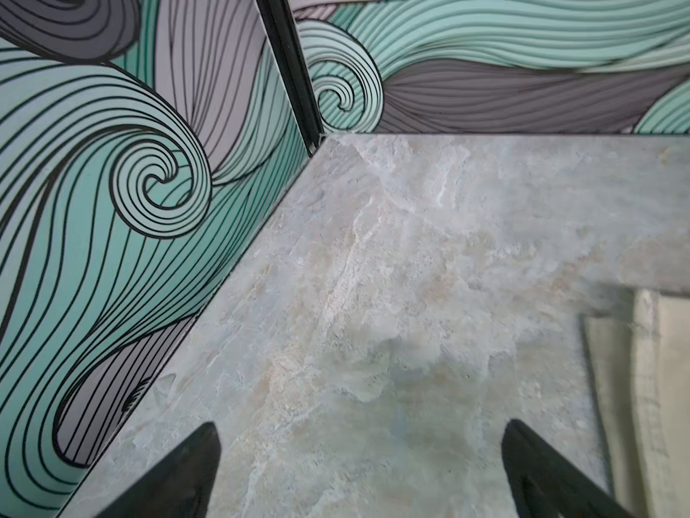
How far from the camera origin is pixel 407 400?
0.206m

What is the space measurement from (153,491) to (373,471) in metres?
0.157

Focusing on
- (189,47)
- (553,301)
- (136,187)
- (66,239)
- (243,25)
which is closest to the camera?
(553,301)

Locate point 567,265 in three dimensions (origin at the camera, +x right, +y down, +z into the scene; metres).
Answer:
(0.190, 0.005, 0.235)

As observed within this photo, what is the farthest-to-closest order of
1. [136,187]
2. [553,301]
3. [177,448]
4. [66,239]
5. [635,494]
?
[136,187] > [66,239] > [553,301] > [635,494] > [177,448]

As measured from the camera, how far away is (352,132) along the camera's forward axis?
18.12 inches

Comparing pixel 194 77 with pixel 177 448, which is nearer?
pixel 177 448

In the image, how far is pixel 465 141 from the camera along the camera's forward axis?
0.373m

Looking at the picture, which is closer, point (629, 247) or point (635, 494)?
point (635, 494)

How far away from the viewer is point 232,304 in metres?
0.311

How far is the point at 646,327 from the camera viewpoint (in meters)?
0.191

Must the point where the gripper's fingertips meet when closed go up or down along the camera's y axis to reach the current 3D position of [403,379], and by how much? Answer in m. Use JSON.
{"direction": "down", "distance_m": 0.033}

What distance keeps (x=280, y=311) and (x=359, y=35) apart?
37.1cm

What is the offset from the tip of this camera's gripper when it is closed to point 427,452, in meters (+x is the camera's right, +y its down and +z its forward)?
(0.048, 0.066, 0.090)

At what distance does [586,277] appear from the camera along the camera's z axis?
0.224 metres

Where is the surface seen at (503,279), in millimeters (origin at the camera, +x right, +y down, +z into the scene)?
(138, 17, 242)

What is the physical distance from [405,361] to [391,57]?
389mm

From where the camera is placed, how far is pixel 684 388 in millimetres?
167

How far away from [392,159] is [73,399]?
408 mm

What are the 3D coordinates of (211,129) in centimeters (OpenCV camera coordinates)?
(-15.7, -14.4, 35.7)

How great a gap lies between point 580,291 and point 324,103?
17.72 inches

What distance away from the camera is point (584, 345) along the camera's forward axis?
0.196 m

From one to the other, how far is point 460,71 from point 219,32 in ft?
0.992

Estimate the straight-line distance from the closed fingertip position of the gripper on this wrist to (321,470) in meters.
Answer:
0.131

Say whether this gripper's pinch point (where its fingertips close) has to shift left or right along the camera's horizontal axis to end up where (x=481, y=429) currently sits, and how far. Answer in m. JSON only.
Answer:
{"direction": "right", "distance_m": 0.084}

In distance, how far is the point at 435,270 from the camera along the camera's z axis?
0.266 m

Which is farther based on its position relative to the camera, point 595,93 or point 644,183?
point 595,93
